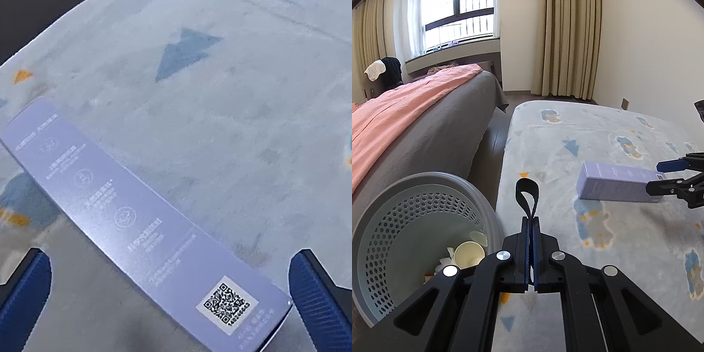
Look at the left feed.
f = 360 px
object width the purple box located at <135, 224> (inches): 1.2
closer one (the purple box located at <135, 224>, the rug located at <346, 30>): purple box
